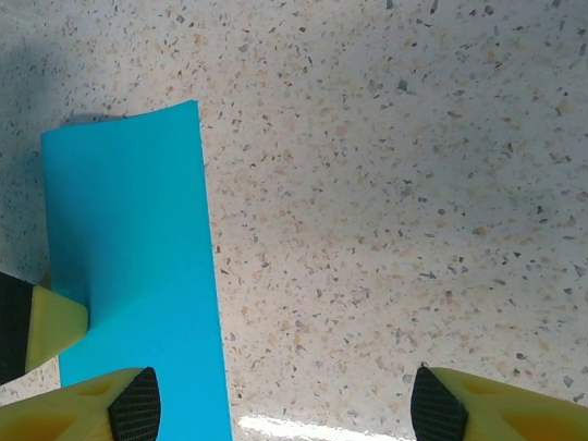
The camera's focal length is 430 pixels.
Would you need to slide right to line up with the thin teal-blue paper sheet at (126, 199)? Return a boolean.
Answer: false
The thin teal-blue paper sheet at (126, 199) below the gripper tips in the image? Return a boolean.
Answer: false
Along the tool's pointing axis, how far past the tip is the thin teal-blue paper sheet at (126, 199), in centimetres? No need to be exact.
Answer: around 13 cm
